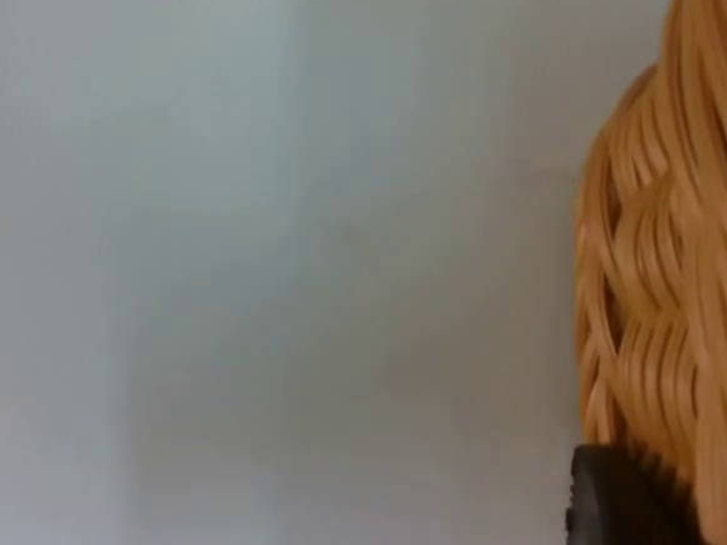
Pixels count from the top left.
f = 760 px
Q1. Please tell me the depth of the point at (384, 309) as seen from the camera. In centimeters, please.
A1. Roughly 14.0 cm.

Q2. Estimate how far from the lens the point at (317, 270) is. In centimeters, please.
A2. About 13.6 cm.

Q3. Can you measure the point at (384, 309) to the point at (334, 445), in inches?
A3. The distance is about 1.0 in.

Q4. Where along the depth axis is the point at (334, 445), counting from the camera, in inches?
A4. 5.4 in or so.

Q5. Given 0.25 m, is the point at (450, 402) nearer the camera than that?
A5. yes

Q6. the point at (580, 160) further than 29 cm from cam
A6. no

